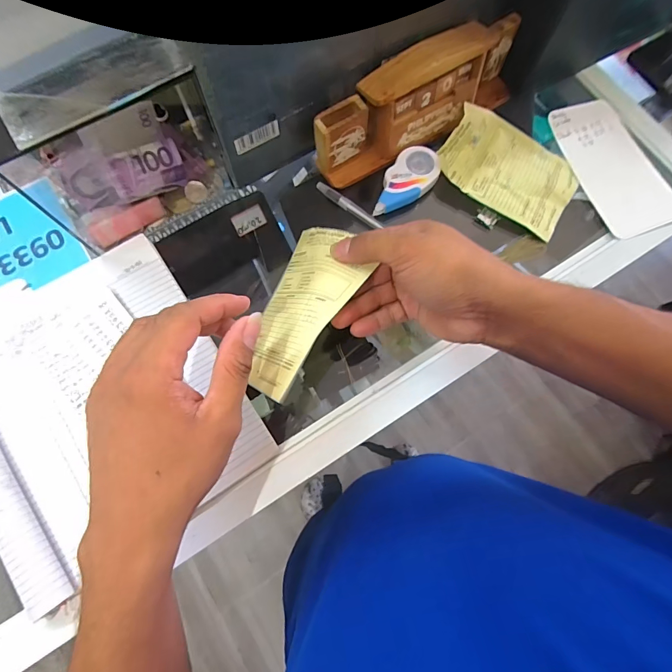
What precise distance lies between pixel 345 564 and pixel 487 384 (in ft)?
3.810

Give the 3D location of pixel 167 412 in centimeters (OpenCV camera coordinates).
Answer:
(-8.8, 4.0, 19.7)

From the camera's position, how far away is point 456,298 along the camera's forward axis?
0.252 m

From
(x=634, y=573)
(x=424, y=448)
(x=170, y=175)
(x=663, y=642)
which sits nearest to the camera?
(x=663, y=642)

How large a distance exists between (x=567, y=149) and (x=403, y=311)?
0.929 ft

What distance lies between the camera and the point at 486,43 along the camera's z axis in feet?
1.160

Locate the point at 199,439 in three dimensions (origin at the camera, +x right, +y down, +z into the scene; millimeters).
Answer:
(-74, 56, 204)

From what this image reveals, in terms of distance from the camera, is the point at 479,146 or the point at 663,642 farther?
the point at 479,146

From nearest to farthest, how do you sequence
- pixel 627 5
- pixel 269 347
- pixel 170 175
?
1. pixel 269 347
2. pixel 170 175
3. pixel 627 5

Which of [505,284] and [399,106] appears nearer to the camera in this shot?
[505,284]

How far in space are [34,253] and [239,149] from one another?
8.98 inches

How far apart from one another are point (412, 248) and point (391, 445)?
1.224m

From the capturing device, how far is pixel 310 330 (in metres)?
0.271

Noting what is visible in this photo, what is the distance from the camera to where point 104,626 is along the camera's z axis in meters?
0.197

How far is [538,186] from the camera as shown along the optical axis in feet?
1.293

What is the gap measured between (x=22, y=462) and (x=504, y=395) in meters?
1.305

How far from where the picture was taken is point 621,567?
0.174m

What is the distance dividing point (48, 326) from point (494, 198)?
446 millimetres

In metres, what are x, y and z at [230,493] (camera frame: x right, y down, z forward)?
(-0.090, 0.134, 0.319)

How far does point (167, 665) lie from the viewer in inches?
8.99

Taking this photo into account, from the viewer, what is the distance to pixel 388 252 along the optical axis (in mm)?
263

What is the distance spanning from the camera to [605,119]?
425 mm

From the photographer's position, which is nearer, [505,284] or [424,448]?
[505,284]
